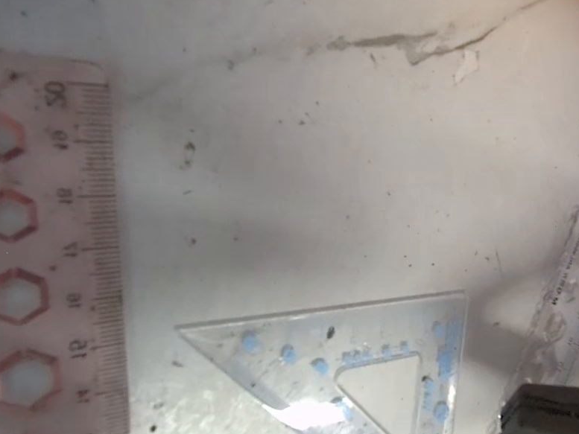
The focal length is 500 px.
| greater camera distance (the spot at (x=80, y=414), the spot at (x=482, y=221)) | The spot at (x=482, y=221) |
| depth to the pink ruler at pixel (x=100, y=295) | 11 cm |
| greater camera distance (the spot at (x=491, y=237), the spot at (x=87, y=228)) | The spot at (x=491, y=237) |
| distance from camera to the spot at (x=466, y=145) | 14 cm |
